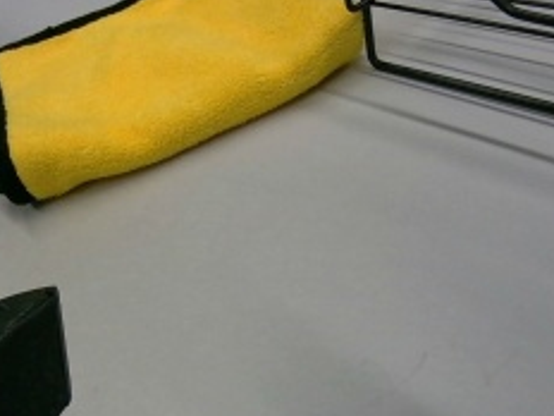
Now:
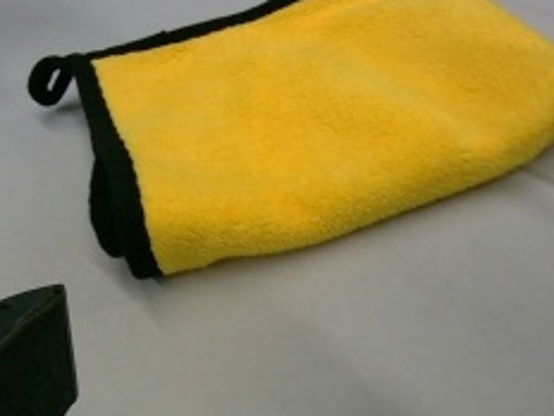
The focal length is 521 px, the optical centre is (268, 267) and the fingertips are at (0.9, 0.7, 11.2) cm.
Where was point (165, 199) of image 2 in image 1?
[25, 136]
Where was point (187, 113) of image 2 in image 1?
[60, 82]
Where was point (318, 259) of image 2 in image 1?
[158, 175]
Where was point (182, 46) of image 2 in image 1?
[65, 36]
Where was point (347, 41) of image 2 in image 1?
[190, 14]
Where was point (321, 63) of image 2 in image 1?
[163, 31]
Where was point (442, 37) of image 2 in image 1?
out of view
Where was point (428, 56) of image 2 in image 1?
[245, 14]
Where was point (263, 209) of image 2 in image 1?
[104, 136]
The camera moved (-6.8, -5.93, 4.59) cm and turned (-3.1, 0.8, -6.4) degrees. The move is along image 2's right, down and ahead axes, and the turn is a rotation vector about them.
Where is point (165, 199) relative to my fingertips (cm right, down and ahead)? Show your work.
Match in image 1: (25, 136)
Lens distortion: small
Without the rotation = (25, 136) rotated by (3.1, -0.8, 6.4) degrees = (30, 77)
Disparity in x = 30 - 165 = -135 px
Pixels from centre = 30 - 268 = -238 px
Depth = (focal length * move right - pixels from centre * move ahead) / disparity = (521 * (-6.8) - (-238) * 4.59) / (-135) = (-3542.8 - (-1092.42)) / (-135) = -2450.38 / (-135) = 18.2 cm
Right of the camera = (x - centre x) * depth / focal length = (165 - 268) * 18.2 / 521 = -3.6 cm
Down from the camera = (y - centre y) * depth / focal length = (199 - 267) * 18.2 / 521 = -2.4 cm
From the fingertips = (right, down, depth) - fingertips = (-3.6, -2.4, 18.2) - (0.9, 0.7, 11.2) = (-4.5, -3.1, 7.0) cm
Would closing now pinch that exact spot? no
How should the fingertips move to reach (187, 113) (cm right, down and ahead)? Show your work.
Match in image 1: (60, 82)
Lens distortion: small
Without the rotation = (60, 82) rotated by (3.1, -0.8, 6.4) degrees = (71, 25)
Disparity in x = 71 - 187 = -116 px
Pixels from centre = 71 - 268 = -197 px
Depth = (focal length * move right - pixels from centre * move ahead) / disparity = (521 * (-6.8) - (-197) * 4.59) / (-116) = (-3542.8 - (-904.23)) / (-116) = -2638.57 / (-116) = 22.7 cm
Right of the camera = (x - centre x) * depth / focal length = (187 - 268) * 22.7 / 521 = -3.5 cm
Down from the camera = (y - centre y) * depth / focal length = (113 - 267) * 22.7 / 521 = -6.7 cm
From the fingertips = (right, down, depth) - fingertips = (-3.5, -6.7, 22.7) - (0.9, 0.7, 11.2) = (-4.4, -7.4, 11.5) cm
Would closing now pinch that exact spot? no
